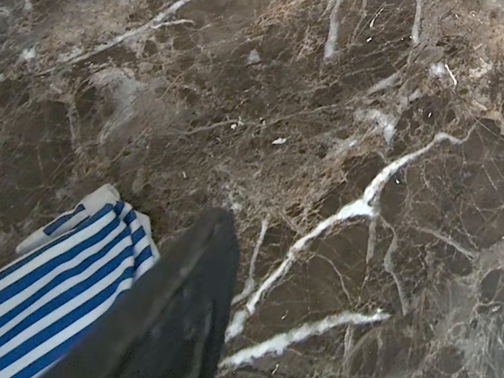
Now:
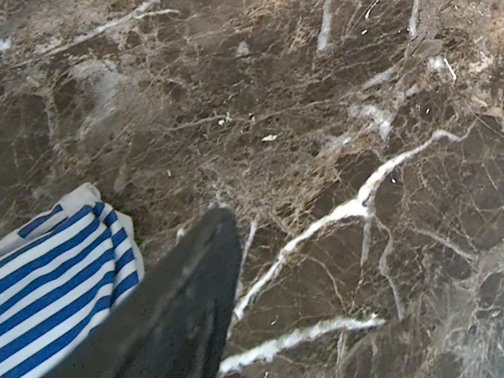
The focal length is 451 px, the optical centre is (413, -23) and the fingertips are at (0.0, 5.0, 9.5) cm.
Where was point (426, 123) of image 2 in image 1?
[428, 126]
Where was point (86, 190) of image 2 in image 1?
[107, 190]
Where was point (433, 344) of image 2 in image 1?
[436, 338]
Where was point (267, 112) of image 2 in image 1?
[277, 116]
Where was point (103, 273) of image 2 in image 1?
[123, 268]
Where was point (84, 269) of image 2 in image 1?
[106, 264]
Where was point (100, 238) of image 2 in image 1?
[119, 236]
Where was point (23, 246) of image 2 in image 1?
[47, 243]
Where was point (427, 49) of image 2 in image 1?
[429, 55]
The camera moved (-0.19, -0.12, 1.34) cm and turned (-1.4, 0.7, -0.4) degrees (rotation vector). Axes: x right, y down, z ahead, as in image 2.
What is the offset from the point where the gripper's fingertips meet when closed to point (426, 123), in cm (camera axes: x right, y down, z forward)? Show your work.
Match in image 1: (428, 126)
Lens distortion: small
With the camera's turn undone = (428, 126) rotated by (1.4, -0.7, 0.4) degrees = (421, 114)
Disparity in y = 114 - 123 = -9 px, too small to triangulate
Depth ≈ 24.3 cm
Right of the camera ≈ 0.7 cm
Down from the camera ≈ 7.4 cm
Offset = (right, down, depth) - fingertips = (0.7, 7.4, 24.3) - (0.0, 5.0, 9.5) = (0.7, 2.4, 14.8) cm
Between the fingers? no
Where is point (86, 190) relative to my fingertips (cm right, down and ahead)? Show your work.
Match in image 1: (107, 190)
Lens distortion: small
With the camera's turn undone = (107, 190) rotated by (1.4, -0.7, 0.4) degrees = (101, 176)
Disparity in x = 101 - 86 = 15 px
Pixels from centre = 101 - 413 = -312 px
Depth = (focal length × move right - pixels from centre × move ahead) / disparity = (451 × (-0.19) - (-312) × 1.34) / 15 = (-85.69 - (-418.08)) / 15 = 332.39 / 15 = 22.2 cm
Right of the camera ≈ -16.1 cm
Down from the camera ≈ 9.8 cm
Offset = (right, down, depth) - fingertips = (-16.1, 9.8, 22.2) - (0.0, 5.0, 9.5) = (-16.1, 4.8, 12.7) cm
Between the fingers? no
